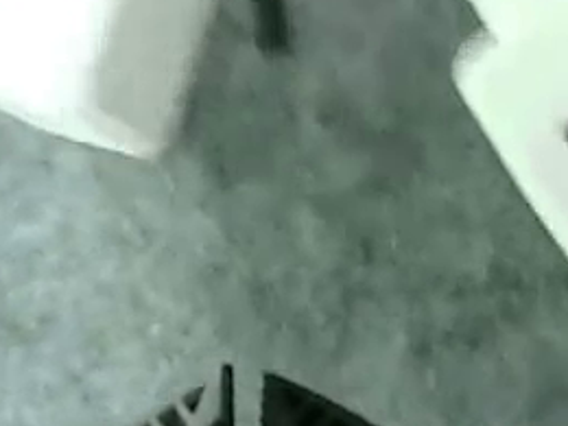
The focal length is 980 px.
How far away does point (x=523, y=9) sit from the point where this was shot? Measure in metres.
Somewhere near 0.125 m.
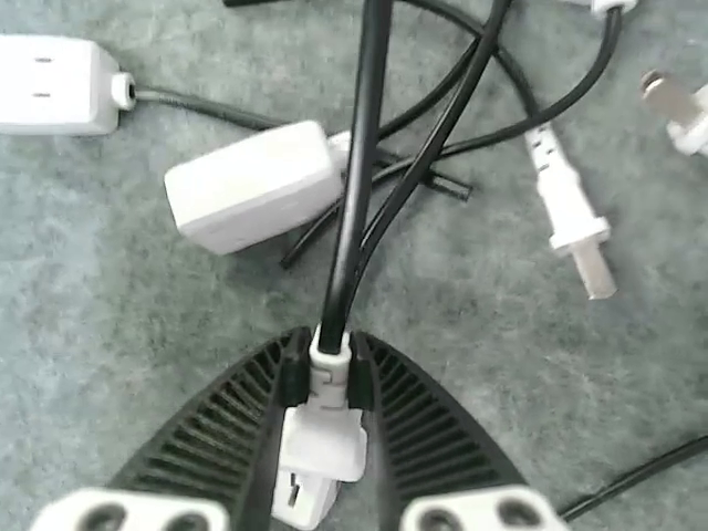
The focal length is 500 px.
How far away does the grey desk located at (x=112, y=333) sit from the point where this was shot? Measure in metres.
Somewhere near 0.186 m.
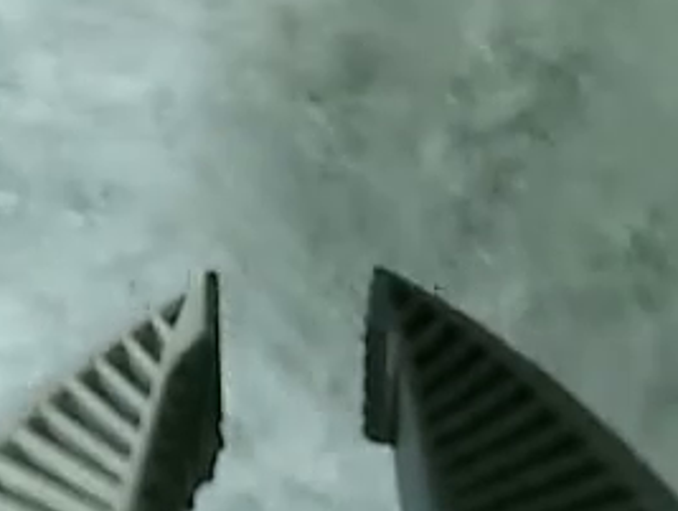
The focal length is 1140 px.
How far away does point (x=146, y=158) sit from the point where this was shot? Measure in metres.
Somewhere near 0.154 m.
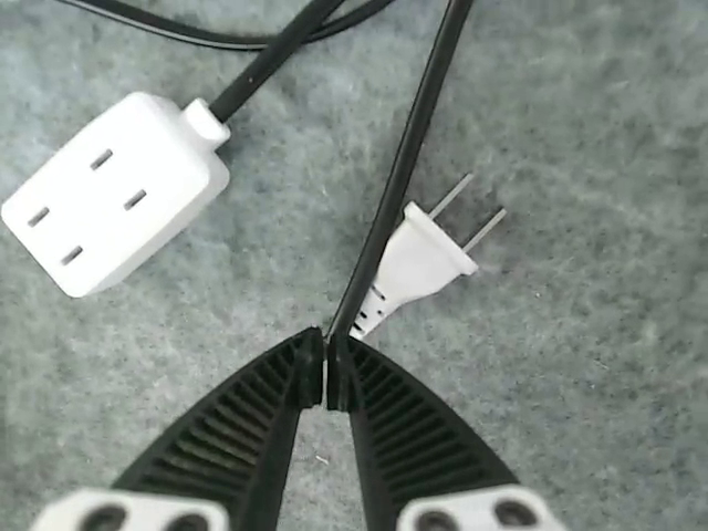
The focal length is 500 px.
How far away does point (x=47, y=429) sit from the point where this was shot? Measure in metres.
Somewhere near 0.157 m.
